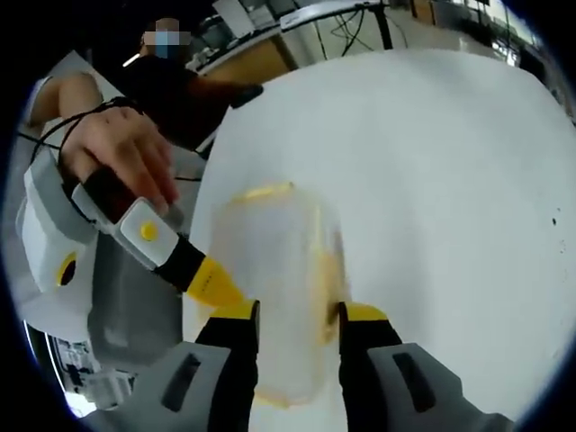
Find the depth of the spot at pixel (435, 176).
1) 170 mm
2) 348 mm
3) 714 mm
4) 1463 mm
1) 170 mm
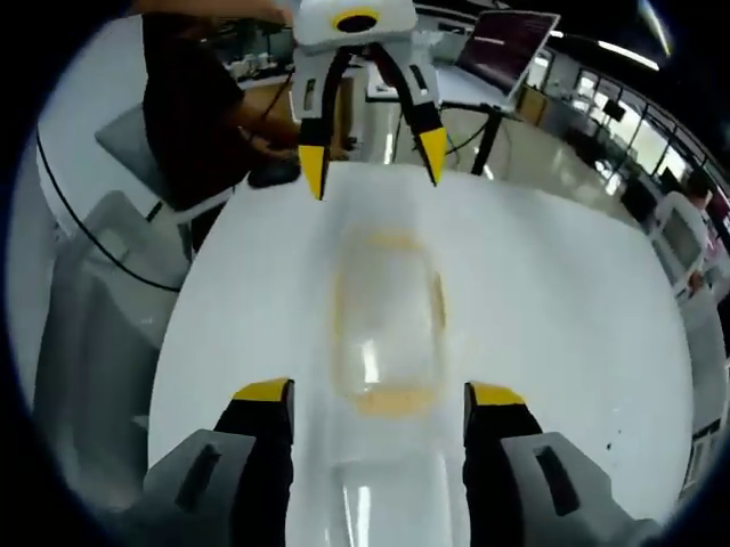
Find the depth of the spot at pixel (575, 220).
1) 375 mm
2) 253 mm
1) 375 mm
